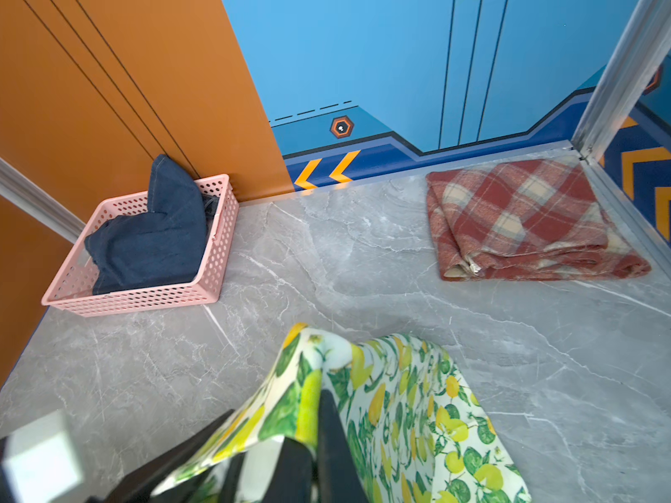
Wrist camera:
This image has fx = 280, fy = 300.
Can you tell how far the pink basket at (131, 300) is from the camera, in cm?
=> 49.3cm
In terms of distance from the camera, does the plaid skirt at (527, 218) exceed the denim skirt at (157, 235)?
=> No
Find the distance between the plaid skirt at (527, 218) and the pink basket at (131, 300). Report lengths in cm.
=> 68.2cm
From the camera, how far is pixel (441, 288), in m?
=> 0.454m
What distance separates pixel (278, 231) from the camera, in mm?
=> 581mm
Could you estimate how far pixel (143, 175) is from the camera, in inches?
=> 24.0in
